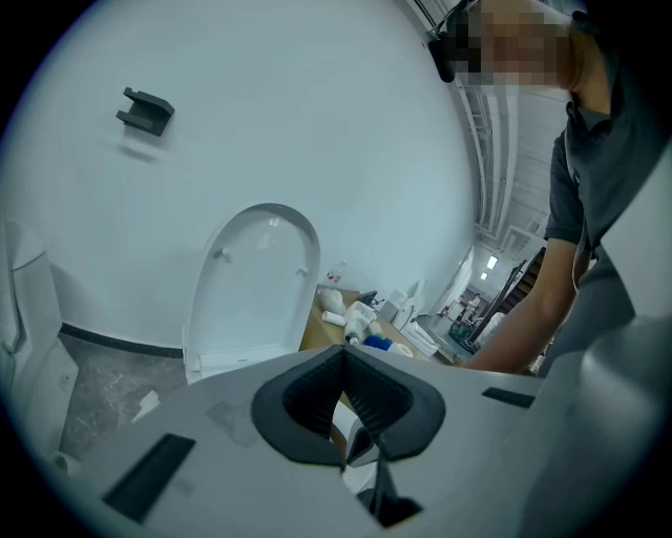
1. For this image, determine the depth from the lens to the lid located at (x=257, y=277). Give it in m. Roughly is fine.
0.4 metres
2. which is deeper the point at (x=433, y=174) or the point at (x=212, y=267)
The point at (x=433, y=174)
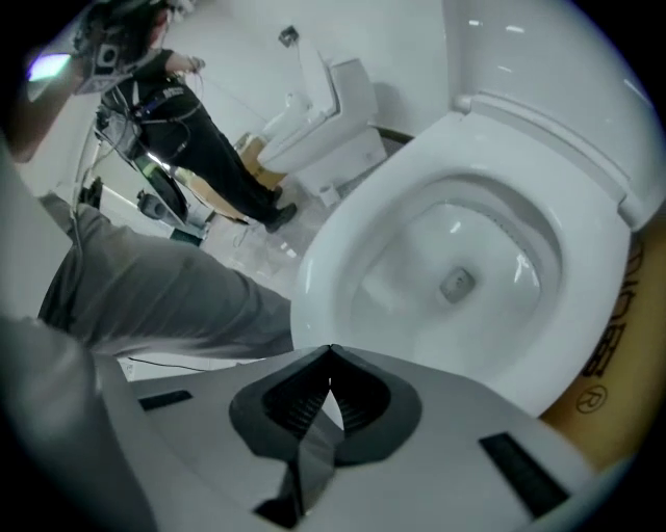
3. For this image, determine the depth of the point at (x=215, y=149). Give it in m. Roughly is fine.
0.6 metres
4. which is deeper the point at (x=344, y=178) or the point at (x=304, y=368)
The point at (x=344, y=178)
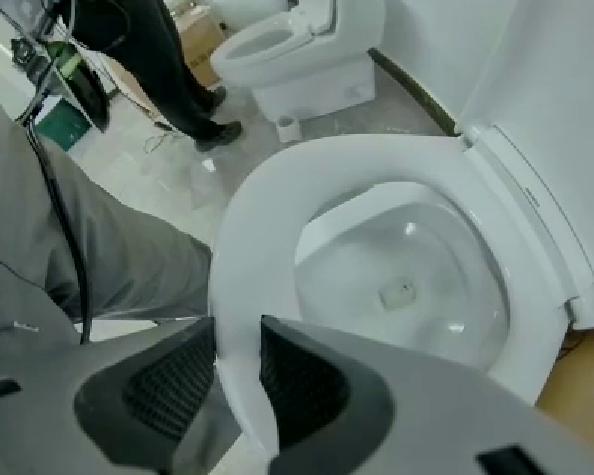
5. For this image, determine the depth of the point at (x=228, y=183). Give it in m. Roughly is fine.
1.0 metres
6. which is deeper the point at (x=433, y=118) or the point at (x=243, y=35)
The point at (x=433, y=118)
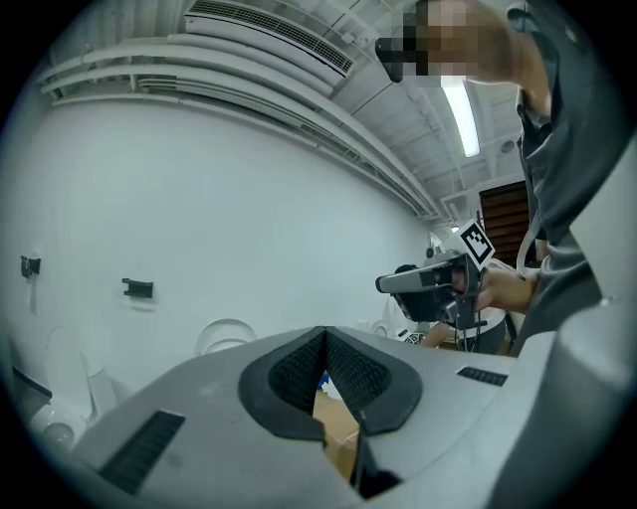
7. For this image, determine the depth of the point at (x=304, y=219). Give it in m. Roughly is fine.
1.2 metres
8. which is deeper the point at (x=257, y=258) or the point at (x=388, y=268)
The point at (x=388, y=268)
